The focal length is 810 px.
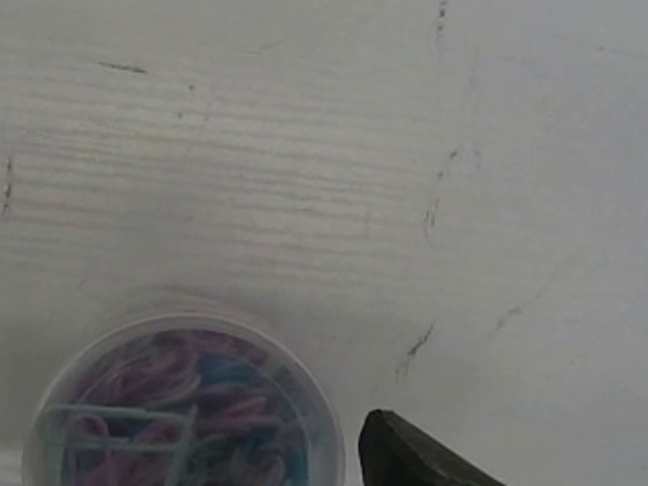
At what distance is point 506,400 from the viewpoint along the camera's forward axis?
0.214 meters

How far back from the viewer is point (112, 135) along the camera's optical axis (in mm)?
192

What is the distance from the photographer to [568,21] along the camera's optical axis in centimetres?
21.4

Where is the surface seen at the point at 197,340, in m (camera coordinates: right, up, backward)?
(-0.021, -0.016, -0.135)

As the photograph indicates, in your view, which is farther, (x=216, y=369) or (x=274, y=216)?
(x=274, y=216)

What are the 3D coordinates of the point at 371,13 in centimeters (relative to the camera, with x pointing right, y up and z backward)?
(1.1, 5.4, -20.4)

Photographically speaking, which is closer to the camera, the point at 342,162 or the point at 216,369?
the point at 216,369

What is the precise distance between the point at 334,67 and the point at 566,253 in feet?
0.245

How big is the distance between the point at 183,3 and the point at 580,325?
12.7cm

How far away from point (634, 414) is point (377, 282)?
78 millimetres

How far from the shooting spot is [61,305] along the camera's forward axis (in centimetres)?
19.1

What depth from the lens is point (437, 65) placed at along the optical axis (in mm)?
208

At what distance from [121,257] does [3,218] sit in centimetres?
3.0

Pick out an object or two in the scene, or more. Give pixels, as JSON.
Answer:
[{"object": "small round clear jar", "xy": [181, 482]}]

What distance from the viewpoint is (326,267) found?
20.4 cm

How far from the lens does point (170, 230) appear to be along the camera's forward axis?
19.6 centimetres

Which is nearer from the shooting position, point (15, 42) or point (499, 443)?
point (15, 42)

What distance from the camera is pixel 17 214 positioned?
0.188 meters
